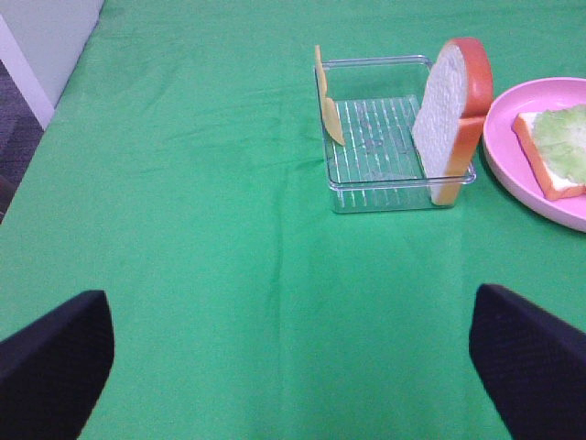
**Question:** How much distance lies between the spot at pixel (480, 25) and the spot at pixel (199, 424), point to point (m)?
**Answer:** 0.618 m

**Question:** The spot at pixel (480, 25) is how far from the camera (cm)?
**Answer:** 64.8 cm

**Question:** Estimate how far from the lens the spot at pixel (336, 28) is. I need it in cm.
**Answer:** 65.6 cm

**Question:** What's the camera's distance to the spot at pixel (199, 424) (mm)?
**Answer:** 330 mm

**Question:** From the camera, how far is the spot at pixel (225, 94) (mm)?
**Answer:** 569 mm

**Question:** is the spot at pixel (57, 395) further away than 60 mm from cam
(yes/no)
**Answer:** Yes

